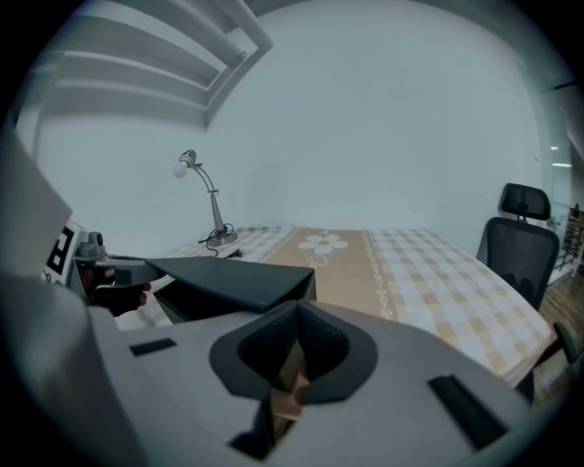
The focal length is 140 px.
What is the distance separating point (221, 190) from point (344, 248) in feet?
2.600

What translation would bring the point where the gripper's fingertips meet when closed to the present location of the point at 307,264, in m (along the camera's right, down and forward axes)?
(0.039, 0.033, 0.260)

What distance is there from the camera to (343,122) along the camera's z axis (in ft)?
1.582

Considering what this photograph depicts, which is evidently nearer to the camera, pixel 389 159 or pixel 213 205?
pixel 389 159

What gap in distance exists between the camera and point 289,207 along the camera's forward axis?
681 mm

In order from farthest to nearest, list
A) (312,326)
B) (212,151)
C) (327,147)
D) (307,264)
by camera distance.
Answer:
(212,151) → (327,147) → (307,264) → (312,326)

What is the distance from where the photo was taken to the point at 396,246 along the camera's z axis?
391 mm

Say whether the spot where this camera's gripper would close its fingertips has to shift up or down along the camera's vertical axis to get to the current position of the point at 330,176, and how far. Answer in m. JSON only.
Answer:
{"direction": "up", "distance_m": 0.303}

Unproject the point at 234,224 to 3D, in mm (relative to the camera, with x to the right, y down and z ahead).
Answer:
(-398, -50, 834)

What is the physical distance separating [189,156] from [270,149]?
0.379 metres

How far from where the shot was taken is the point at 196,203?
71.1cm

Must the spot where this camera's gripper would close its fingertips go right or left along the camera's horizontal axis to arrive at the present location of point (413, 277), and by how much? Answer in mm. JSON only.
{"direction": "right", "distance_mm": 270}

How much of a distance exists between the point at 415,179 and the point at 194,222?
45.42 inches

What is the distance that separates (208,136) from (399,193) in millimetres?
1141

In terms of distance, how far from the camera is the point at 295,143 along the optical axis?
0.575 m

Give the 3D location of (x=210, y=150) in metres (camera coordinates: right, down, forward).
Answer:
(-0.557, -0.537, 0.727)

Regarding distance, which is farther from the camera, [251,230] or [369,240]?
[251,230]

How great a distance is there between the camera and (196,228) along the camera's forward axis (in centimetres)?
71.5

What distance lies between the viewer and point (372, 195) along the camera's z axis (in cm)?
54.3

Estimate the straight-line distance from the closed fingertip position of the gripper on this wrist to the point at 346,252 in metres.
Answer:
0.341

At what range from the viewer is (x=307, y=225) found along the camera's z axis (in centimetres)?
68.2

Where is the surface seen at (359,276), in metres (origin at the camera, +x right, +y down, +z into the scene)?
(0.144, 0.100, 0.285)

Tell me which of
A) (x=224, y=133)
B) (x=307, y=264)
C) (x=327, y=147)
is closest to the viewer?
(x=307, y=264)

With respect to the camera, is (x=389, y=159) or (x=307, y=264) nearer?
(x=307, y=264)

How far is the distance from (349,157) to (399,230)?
1.272ft

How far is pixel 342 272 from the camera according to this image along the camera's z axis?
1.025 ft

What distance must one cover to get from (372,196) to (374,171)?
4.35 inches
